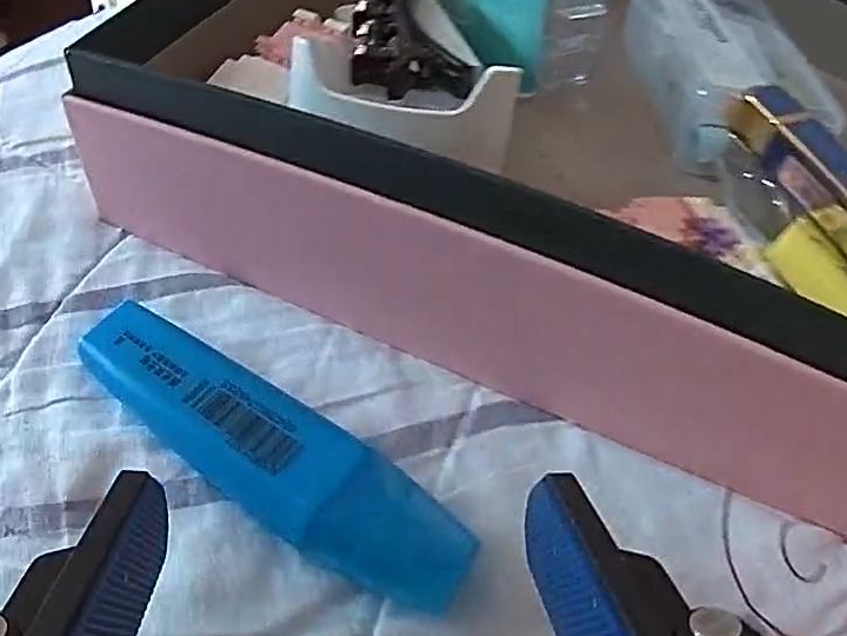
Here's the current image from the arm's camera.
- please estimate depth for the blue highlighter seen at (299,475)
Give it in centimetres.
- Looks like 14.0 centimetres.
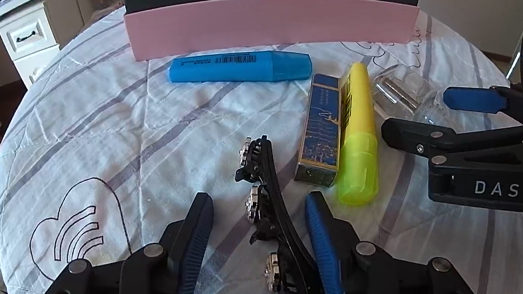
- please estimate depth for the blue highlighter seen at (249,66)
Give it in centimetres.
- Looks like 17.8 centimetres.
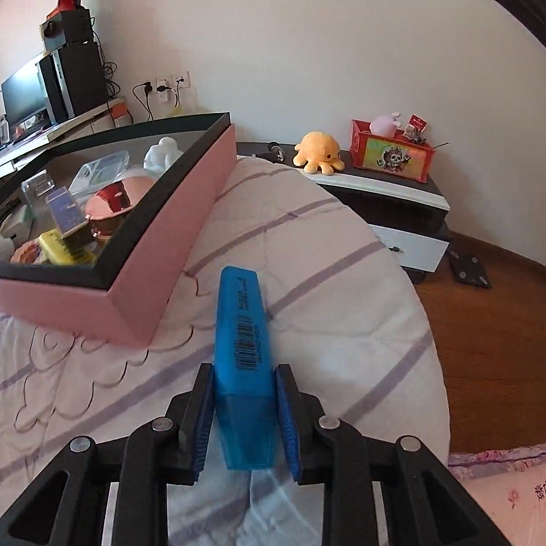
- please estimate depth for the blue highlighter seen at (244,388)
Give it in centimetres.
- Looks like 10.0 centimetres.
